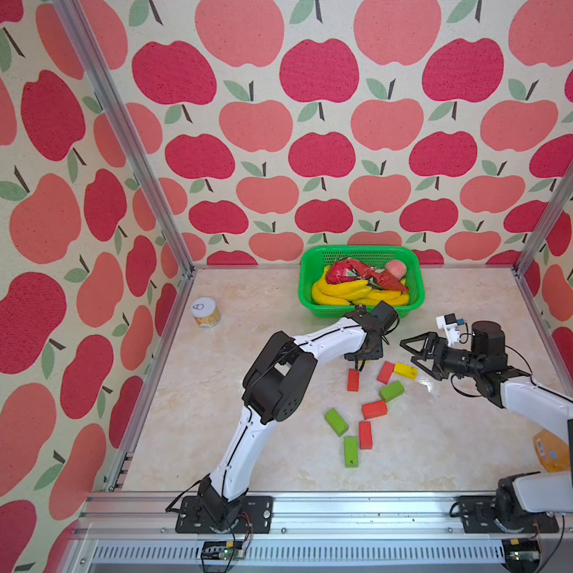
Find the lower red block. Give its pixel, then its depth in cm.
(365, 428), 86.3 cm
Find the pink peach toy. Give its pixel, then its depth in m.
(397, 267), 1.138 m
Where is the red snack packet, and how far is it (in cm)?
(341, 270), 110.4 cm
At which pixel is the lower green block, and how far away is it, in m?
(351, 452), 0.826 m
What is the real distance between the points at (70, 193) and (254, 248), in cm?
56.8
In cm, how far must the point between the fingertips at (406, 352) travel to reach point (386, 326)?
9.1
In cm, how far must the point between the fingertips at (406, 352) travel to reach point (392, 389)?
12.8
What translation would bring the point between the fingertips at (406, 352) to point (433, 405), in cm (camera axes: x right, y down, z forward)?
8.1, 14.9, 5.5
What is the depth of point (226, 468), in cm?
63.2
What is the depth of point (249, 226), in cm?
114.3
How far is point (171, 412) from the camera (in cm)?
90.1
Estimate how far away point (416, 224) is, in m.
1.152
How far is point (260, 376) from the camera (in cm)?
59.3
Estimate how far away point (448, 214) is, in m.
1.115
